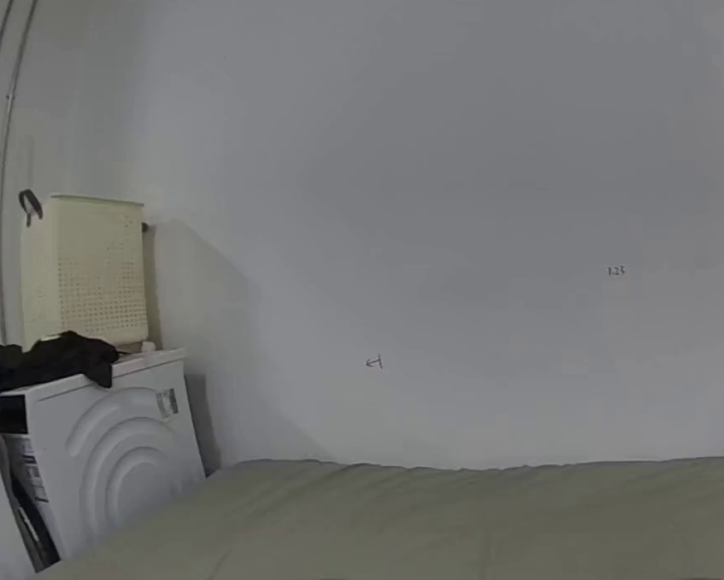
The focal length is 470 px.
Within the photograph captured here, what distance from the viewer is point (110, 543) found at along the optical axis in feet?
2.746

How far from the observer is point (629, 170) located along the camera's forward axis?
99.9 cm

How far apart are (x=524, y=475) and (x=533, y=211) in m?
0.636

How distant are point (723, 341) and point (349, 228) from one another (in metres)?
1.023

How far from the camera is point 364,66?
1297 millimetres

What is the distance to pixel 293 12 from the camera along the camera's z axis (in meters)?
1.412

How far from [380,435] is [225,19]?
150.5cm

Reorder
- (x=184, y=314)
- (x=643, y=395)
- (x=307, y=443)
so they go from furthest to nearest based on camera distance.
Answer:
1. (x=184, y=314)
2. (x=307, y=443)
3. (x=643, y=395)

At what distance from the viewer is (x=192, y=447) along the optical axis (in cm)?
137.7

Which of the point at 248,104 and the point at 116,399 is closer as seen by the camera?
the point at 116,399

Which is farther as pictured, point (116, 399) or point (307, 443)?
point (307, 443)

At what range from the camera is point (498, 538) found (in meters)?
0.691

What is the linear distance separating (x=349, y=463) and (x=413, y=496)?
0.421 meters

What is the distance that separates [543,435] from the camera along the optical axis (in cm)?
108.4

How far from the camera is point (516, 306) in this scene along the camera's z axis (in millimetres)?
1117

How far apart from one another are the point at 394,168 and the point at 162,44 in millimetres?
1194

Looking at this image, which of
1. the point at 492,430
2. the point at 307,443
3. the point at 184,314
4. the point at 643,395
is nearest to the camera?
the point at 643,395

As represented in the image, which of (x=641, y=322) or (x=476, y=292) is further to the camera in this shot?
(x=476, y=292)

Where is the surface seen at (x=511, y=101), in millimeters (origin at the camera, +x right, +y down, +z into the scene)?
(350, -494, 1122)

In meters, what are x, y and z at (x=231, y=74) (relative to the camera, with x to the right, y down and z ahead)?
(-0.474, -0.722, 1.507)

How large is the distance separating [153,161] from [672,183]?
1672 millimetres

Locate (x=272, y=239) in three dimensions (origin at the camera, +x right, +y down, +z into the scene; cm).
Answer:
(-26.9, -15.1, 141.8)

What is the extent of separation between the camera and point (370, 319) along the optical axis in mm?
1284
